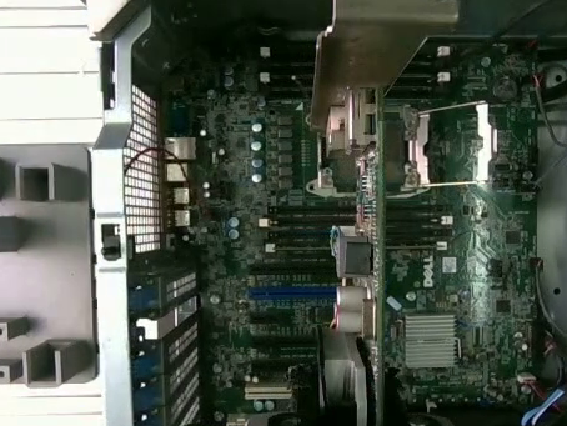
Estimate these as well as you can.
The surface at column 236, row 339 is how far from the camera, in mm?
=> The surface at column 236, row 339 sits 412 mm from the camera.
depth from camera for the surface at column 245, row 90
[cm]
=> Seen from the camera, the surface at column 245, row 90 lies at a depth of 41.4 cm.
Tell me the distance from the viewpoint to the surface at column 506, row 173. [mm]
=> Relative to the camera, the surface at column 506, row 173 sits at a depth of 400 mm.
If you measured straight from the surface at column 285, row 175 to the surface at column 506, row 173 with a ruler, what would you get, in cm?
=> The surface at column 506, row 173 lies at a distance from the surface at column 285, row 175 of about 18.4 cm.
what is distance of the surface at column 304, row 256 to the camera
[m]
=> Along the camera's viewing axis, the surface at column 304, row 256 is 0.407 m out.
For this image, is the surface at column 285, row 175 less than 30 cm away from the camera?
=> No.
